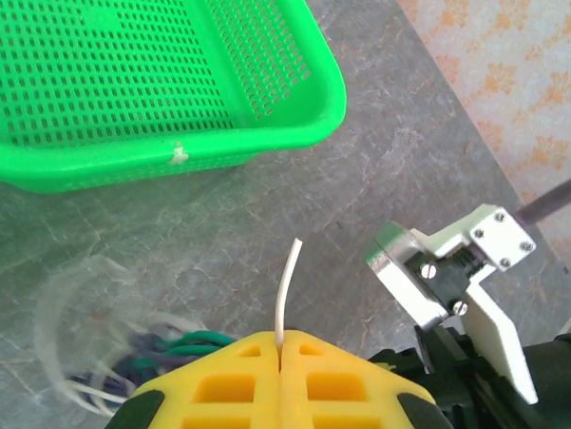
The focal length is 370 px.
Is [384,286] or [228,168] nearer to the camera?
[228,168]

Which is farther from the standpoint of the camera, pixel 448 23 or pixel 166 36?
pixel 448 23

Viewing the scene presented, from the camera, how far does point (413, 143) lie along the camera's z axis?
1.570 feet

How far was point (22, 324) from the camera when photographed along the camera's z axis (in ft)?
0.68

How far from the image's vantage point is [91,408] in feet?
0.68

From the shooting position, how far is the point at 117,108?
0.28m

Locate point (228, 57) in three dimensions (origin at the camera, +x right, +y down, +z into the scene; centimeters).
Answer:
(-5.4, -14.8, 35.0)

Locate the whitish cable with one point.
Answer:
(286, 288)

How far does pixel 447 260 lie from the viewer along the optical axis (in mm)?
147

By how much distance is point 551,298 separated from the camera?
49.5 centimetres

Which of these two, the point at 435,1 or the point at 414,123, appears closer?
the point at 414,123

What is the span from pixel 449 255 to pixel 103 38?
0.31m

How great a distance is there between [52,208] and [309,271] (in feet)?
0.65

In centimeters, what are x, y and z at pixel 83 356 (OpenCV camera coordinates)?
(-12.0, 8.4, 21.6)

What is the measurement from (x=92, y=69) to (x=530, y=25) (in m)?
0.62

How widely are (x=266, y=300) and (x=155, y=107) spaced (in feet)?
0.59

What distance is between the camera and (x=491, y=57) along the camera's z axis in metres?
0.62

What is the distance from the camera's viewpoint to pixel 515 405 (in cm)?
13.8
